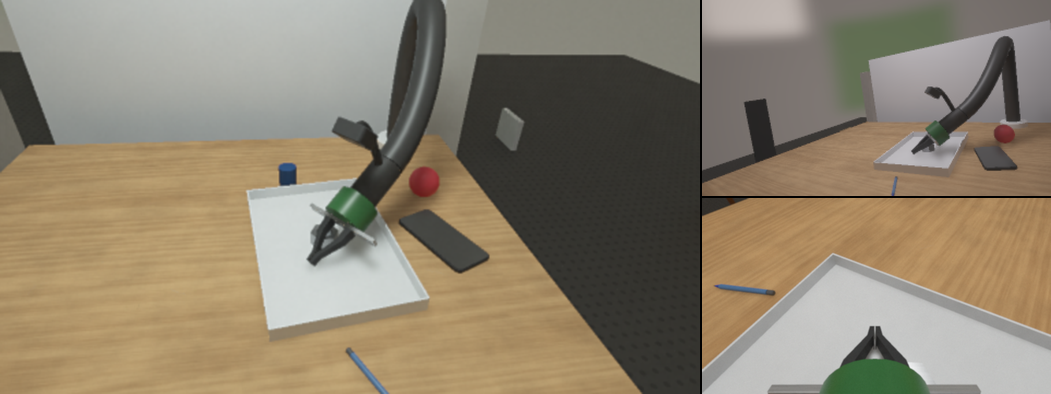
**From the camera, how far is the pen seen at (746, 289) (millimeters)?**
About 224 mm

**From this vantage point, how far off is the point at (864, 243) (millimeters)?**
About 290 mm

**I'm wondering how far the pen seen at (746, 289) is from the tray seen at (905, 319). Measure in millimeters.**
About 212 mm

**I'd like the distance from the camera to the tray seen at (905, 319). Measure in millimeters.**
About 193 mm

